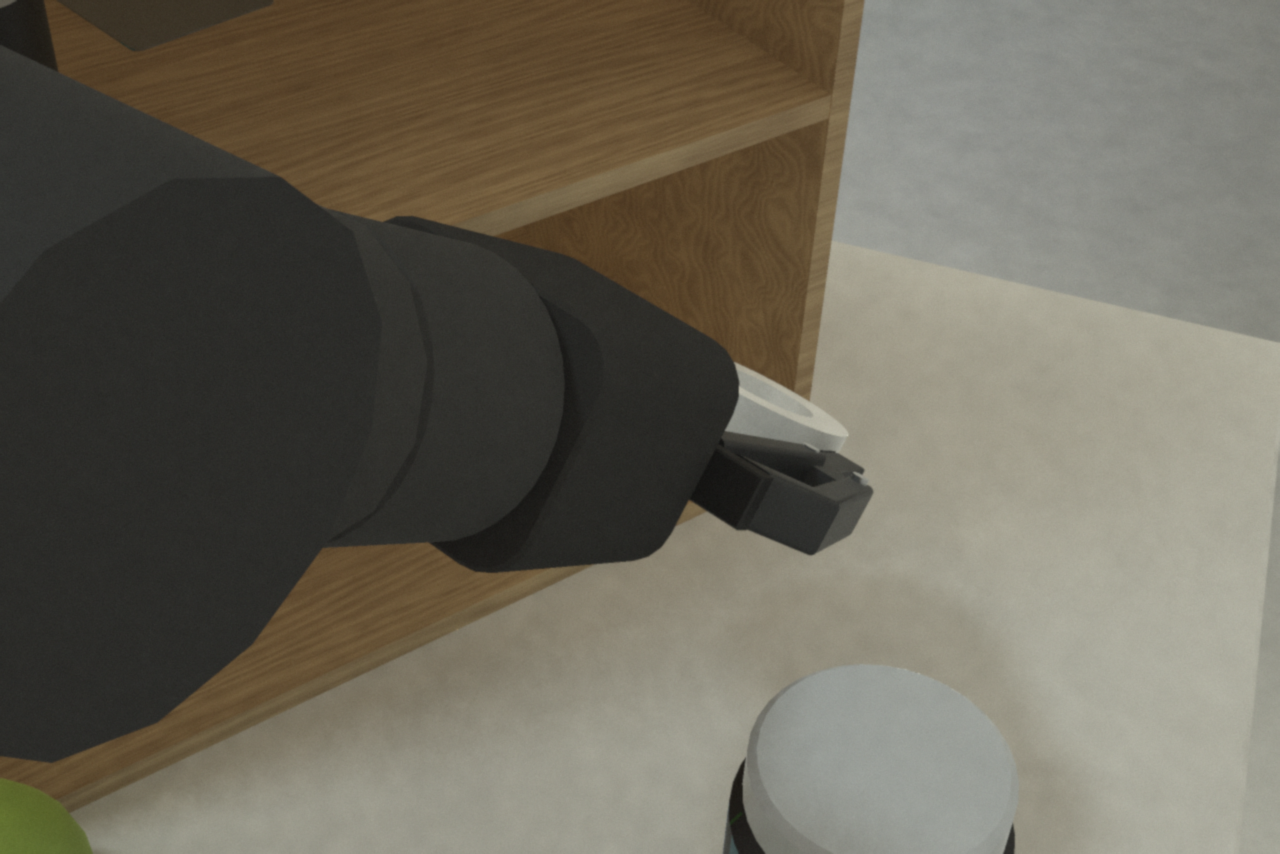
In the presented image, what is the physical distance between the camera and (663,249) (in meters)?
0.644

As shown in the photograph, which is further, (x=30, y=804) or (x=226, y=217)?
(x=30, y=804)

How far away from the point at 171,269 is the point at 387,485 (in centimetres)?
8.8

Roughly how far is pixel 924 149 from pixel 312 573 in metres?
2.032

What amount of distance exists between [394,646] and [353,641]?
0.013 metres

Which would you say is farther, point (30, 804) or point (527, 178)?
point (527, 178)

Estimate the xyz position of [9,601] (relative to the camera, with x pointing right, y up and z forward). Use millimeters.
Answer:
(-72, -20, 193)

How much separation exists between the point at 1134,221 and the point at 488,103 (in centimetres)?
199.0

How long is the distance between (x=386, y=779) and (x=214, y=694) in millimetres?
62

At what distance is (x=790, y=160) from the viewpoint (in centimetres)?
55.7

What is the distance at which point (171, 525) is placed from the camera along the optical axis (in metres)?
0.211

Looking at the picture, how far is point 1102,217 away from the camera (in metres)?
2.357

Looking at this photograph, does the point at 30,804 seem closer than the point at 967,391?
Yes

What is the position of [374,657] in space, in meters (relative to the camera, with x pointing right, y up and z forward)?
(-0.087, -0.075, 0.548)

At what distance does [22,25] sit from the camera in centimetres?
42.4

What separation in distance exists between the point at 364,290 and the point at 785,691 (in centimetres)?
17.8

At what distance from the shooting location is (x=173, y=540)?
213 mm

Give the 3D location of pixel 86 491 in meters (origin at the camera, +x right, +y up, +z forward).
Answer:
(-0.064, -0.008, 0.196)

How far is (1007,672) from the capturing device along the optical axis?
0.562 meters

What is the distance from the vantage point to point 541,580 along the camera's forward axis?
0.579 m

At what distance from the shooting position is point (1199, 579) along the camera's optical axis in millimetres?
599

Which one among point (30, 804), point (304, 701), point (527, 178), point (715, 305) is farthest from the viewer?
point (715, 305)

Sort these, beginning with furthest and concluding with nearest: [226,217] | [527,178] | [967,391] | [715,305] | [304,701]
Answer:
[967,391] > [715,305] > [304,701] > [527,178] > [226,217]
